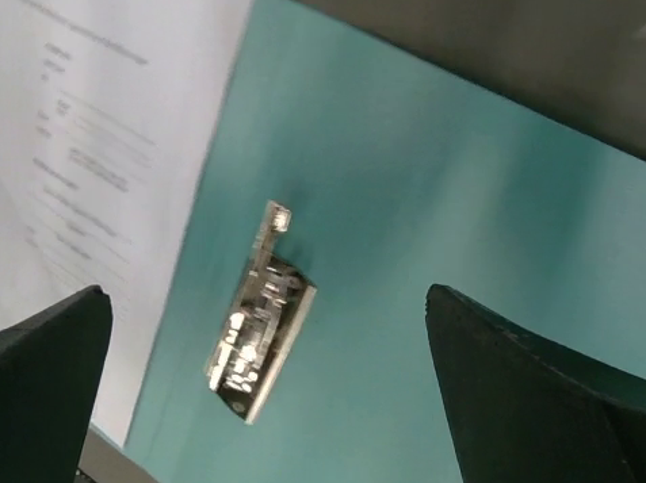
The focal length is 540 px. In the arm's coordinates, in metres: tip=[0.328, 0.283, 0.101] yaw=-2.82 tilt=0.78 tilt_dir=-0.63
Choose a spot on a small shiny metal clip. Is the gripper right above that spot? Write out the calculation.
Small shiny metal clip: at (274, 295)
Spot straight below the gripper: (373, 224)
Gap right in the image: about -0.045 m
Gap up in the image: about -0.040 m
Image right, in the arm's axes = (cos(yaw), sin(yaw)) = (cos(-2.82), sin(-2.82)) = (-0.949, -0.316)
Image up, in the arm's axes = (-sin(yaw), cos(yaw)) = (0.316, -0.949)
Move = gap right * image right + gap up * image up = -0.045 * (-0.949, -0.316) + (-0.040) * (0.316, -0.949) = (0.030, 0.052) m
Target = tip + move = (0.328, 0.283) + (0.030, 0.052) = (0.358, 0.335) m
Length of the move = sqrt(0.030^2 + 0.052^2) = 0.060 m
Lined up (within 0.02 m)? 0.060 >= 0.02, so no
